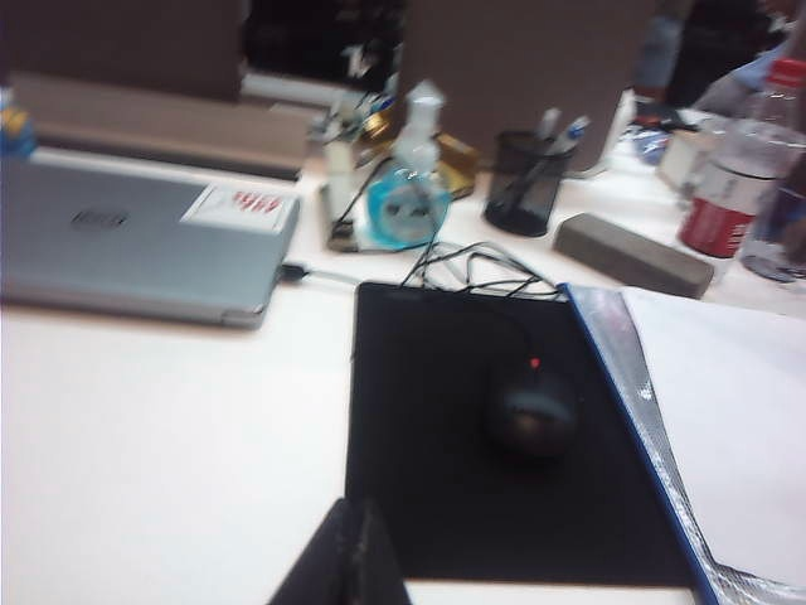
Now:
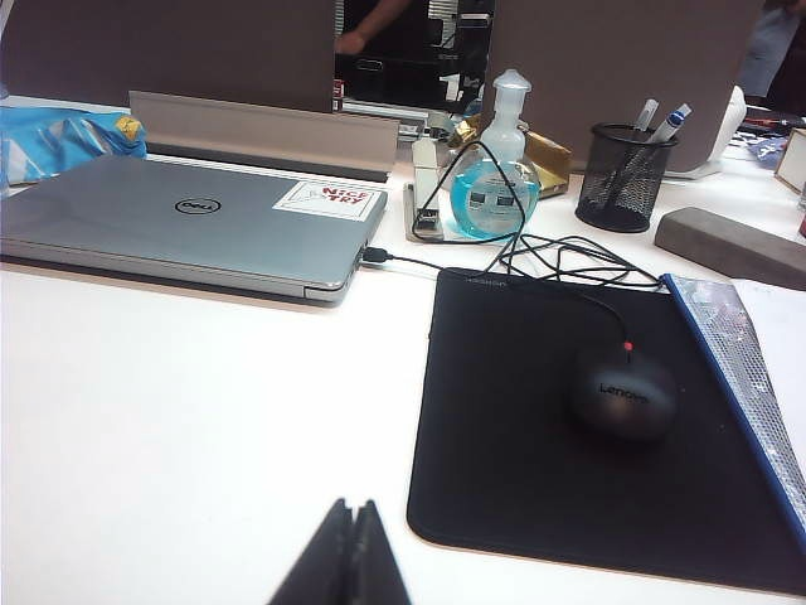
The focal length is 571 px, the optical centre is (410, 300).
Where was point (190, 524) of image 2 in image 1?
[128, 583]
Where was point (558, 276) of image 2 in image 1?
[469, 290]
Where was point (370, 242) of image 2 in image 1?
[286, 256]
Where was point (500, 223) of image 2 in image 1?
[414, 233]
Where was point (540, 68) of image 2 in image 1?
[448, 70]
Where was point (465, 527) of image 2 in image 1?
[396, 557]
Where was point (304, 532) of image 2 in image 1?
[243, 579]
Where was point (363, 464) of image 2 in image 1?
[296, 502]
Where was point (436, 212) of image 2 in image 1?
[352, 222]
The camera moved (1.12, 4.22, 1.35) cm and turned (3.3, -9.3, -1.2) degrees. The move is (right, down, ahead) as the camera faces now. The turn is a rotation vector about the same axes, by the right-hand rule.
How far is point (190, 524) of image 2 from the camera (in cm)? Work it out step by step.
Same point in image 1: (128, 583)
Lens distortion: small
Corrected for the turn = (128, 583) rotated by (-3.3, 9.3, 1.2) degrees = (223, 600)
Disparity in y = 600 - 524 = 76 px
Pixels from centre = 600 - 300 = 300 px
Depth = (focal length * move down - pixels from centre * move ahead) / disparity = (571 * 4.22 - 300 * 1.35) / 76 = (2409.62 - 405) / 76 = 2004.62 / 76 = 26.4 cm
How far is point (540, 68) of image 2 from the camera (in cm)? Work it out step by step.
Same point in image 1: (448, 70)
Lens distortion: small
Corrected for the turn = (448, 70) rotated by (-3.3, 9.3, 1.2) degrees = (546, 104)
Disparity in y = 104 - 68 = 36 px
Pixels from centre = 104 - 300 = -196 px
Depth = (focal length * move down - pixels from centre * move ahead) / disparity = (571 * 4.22 - (-196) * 1.35) / 36 = (2409.62 - (-264.6)) / 36 = 2674.22 / 36 = 74.3 cm
